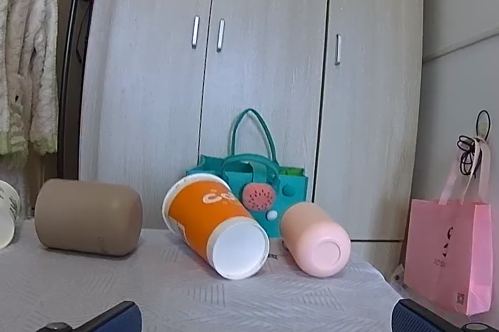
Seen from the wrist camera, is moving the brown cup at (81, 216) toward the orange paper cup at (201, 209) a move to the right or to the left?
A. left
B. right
B
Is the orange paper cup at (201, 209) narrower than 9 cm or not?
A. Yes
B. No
A
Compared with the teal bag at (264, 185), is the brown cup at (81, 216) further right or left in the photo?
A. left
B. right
A
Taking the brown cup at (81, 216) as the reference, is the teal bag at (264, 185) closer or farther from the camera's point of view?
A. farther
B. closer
A
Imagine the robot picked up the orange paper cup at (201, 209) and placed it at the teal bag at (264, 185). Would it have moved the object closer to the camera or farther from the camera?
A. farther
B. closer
A
